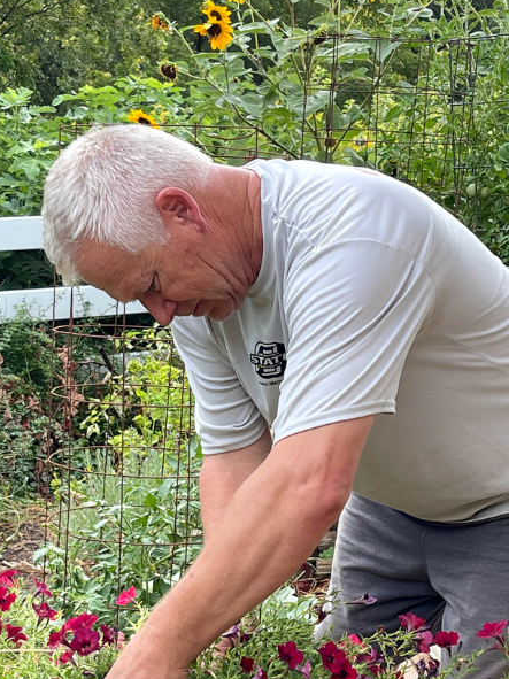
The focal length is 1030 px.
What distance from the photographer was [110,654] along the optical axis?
1.45 m

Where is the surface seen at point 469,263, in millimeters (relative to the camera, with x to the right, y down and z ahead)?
(353, -124, 1694)

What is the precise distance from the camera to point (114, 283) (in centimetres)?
157

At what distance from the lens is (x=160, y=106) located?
21.5 feet

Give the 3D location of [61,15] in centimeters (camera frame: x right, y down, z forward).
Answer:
(-268, -448, 1467)

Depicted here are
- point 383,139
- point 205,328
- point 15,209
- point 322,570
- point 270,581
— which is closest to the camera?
point 270,581

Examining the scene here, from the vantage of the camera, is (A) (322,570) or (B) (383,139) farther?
(B) (383,139)

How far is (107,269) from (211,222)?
0.18m

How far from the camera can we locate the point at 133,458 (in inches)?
140

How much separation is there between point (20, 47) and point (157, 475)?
1228 centimetres

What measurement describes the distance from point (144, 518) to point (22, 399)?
2.09 meters

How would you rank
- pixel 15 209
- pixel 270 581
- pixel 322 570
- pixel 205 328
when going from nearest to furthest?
pixel 270 581 → pixel 205 328 → pixel 322 570 → pixel 15 209

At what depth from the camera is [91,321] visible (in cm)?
555

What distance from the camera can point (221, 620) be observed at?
130cm

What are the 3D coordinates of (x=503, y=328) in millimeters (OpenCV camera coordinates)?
(428, -19, 1763)

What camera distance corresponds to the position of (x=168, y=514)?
2.95 m

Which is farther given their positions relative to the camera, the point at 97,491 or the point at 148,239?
the point at 97,491

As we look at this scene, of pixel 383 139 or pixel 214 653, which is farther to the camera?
pixel 383 139

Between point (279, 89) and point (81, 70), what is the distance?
48.5ft

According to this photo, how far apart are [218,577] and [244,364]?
1.94ft

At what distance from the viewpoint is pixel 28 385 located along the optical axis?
503 cm

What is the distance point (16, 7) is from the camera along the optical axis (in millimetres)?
14119

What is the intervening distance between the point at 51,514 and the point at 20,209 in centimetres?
281
